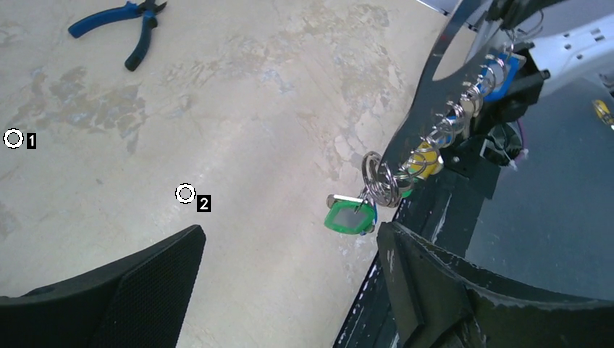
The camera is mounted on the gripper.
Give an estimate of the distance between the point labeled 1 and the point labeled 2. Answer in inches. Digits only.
9.6
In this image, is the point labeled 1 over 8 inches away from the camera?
yes
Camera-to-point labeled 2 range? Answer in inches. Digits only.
16.8
